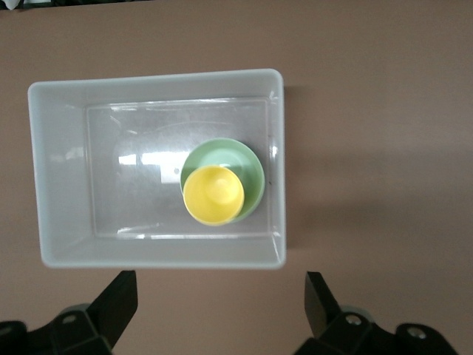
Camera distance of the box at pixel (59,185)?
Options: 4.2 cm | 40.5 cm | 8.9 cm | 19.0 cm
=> 40.5 cm
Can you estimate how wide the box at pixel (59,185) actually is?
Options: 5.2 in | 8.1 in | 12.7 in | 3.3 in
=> 12.7 in
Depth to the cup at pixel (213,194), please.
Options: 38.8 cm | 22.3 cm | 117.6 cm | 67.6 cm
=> 38.8 cm
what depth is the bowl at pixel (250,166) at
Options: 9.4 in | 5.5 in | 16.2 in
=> 16.2 in
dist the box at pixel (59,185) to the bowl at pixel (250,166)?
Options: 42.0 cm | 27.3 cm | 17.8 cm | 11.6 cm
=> 27.3 cm
